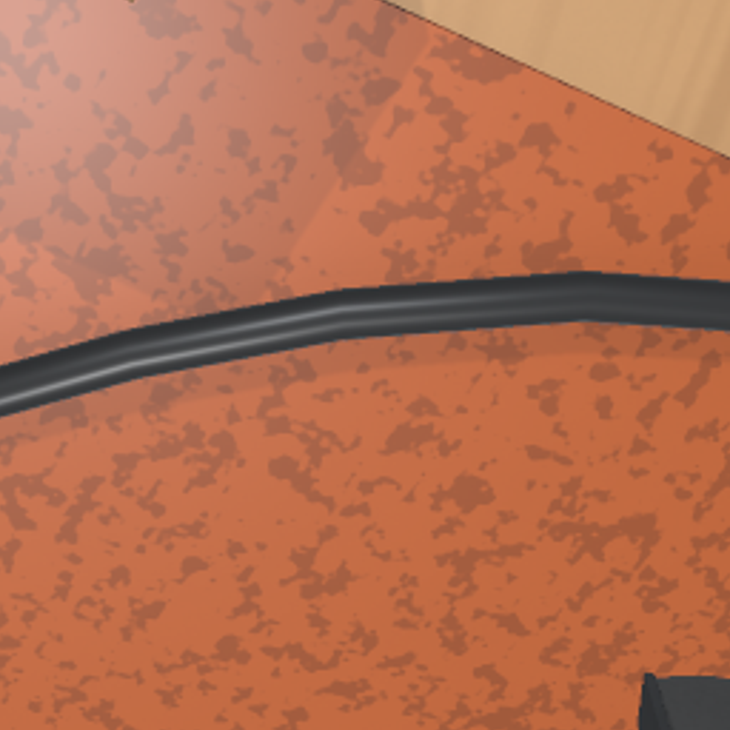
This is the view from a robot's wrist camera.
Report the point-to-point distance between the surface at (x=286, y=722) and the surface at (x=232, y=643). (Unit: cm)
Looks like 1.9 cm.

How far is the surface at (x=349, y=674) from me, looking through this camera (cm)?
22.7 cm.

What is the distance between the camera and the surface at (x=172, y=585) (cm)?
Roughly 21.4 cm from the viewpoint.

